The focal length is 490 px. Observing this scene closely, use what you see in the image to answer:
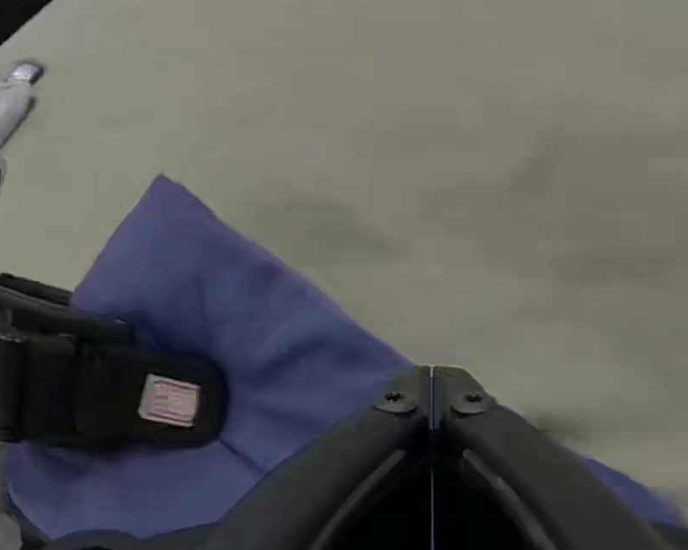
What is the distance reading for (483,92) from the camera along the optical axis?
0.325 metres

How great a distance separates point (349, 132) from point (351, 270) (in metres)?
0.114

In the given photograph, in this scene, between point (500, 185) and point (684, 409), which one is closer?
point (684, 409)

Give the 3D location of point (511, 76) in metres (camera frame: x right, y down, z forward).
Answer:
(0.124, -0.146, 0.325)

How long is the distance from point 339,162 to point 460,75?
0.384 ft

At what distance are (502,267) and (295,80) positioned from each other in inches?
9.71

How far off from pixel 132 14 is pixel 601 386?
0.693 m

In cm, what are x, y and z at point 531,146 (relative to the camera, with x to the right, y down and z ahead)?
(12.1, -8.1, 29.1)

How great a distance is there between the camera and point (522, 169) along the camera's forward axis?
0.935 feet

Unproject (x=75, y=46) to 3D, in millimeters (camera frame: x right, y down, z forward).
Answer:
(-403, -298, 589)

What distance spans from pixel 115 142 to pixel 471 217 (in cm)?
34.2

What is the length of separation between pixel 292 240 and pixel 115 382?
0.139 meters

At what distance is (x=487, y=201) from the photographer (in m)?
0.282

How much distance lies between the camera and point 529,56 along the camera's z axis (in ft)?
1.080

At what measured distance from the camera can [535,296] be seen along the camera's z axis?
24.7 cm

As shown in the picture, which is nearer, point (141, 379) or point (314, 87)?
point (141, 379)

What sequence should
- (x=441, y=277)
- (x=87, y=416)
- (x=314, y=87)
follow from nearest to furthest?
1. (x=87, y=416)
2. (x=441, y=277)
3. (x=314, y=87)

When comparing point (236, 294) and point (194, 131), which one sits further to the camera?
point (194, 131)

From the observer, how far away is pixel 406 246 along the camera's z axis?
285 millimetres

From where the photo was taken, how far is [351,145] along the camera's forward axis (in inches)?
13.27

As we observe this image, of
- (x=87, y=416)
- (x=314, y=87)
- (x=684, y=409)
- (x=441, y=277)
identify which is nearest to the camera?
(x=684, y=409)

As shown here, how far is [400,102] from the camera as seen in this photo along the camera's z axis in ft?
1.129

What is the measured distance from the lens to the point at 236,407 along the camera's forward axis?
26.6cm
